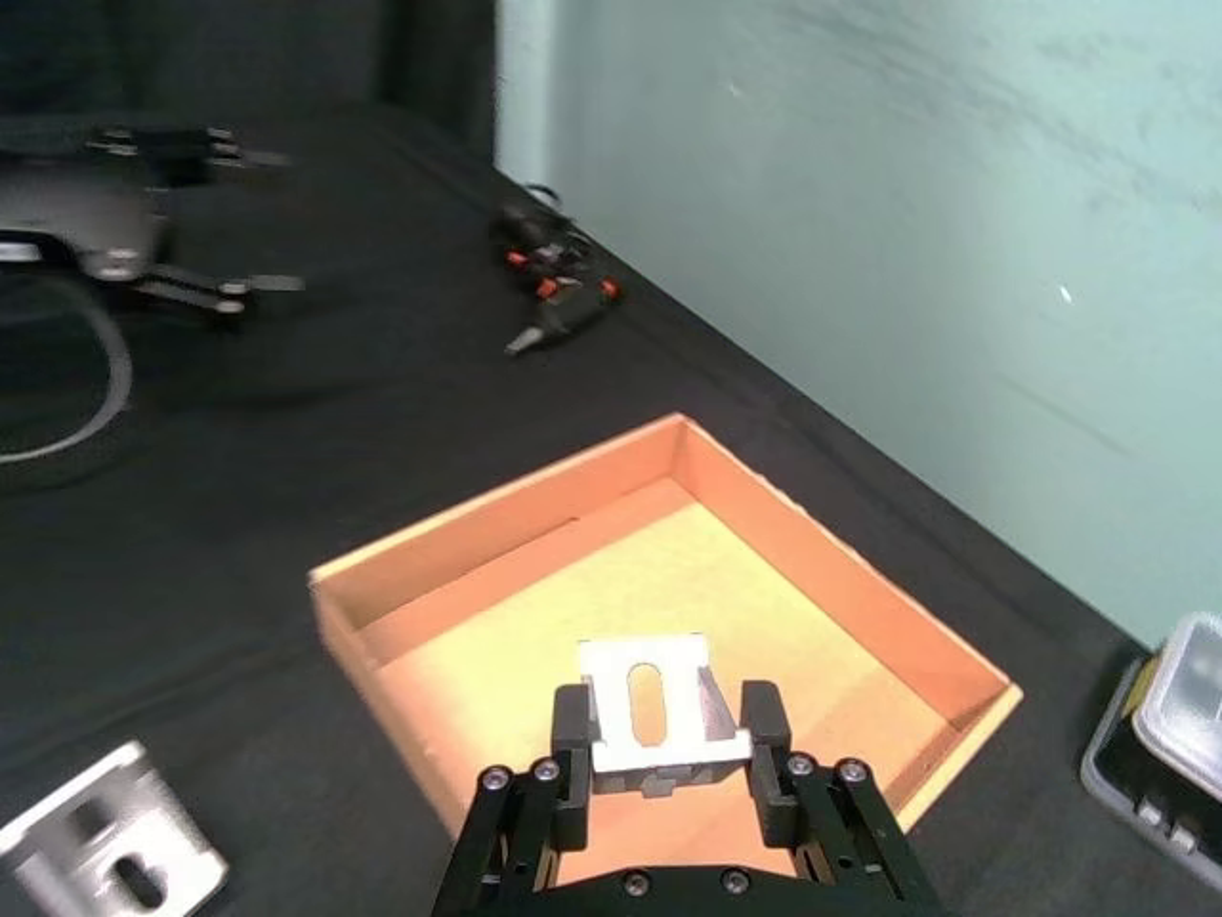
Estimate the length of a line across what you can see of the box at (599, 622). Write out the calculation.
Real size ≈ 25.4 cm
Opposite edges: (322, 625), (936, 620)
Apparent size = √((936 - 322)² + (625 - 620)²) = 614 px
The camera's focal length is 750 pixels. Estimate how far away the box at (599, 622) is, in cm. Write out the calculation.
Distance from the camera = focal length × real size / apparent size = 750 × 25.4 / 614 = 31.0 cm
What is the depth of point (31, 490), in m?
0.34
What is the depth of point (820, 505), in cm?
42.2
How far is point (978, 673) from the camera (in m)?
0.31
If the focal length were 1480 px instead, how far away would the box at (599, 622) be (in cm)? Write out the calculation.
Distance from the camera = focal length × real size / apparent size = 1480 × 25.4 / 614 = 61.2 cm
